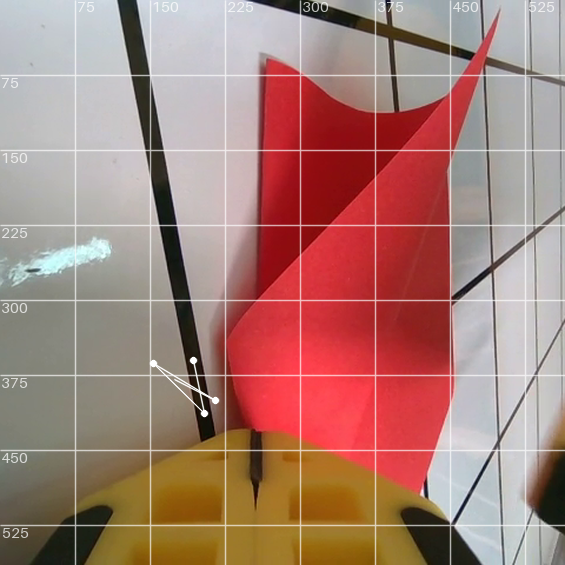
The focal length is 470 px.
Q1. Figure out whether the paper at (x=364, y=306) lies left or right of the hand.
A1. right

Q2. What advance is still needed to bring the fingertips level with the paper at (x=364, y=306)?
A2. 34 mm

